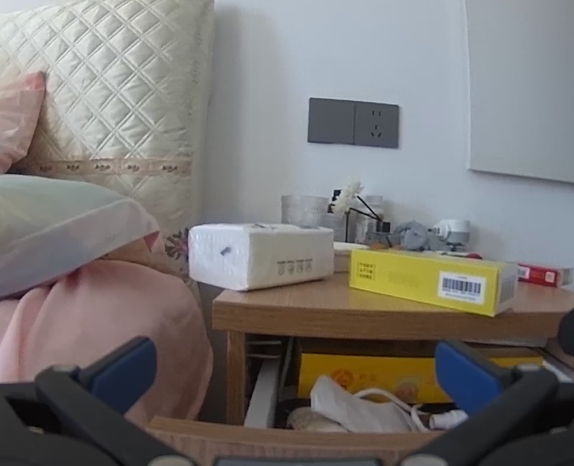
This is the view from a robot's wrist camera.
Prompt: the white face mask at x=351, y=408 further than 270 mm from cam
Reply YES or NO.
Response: YES

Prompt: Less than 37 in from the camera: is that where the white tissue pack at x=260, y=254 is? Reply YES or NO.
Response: YES

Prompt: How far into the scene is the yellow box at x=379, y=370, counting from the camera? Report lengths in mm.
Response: 385 mm

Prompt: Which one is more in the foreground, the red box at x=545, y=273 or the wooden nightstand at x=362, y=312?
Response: The wooden nightstand

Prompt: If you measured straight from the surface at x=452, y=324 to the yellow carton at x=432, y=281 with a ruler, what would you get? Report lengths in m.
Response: 0.044 m

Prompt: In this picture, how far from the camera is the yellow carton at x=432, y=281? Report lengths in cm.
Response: 35.9 cm

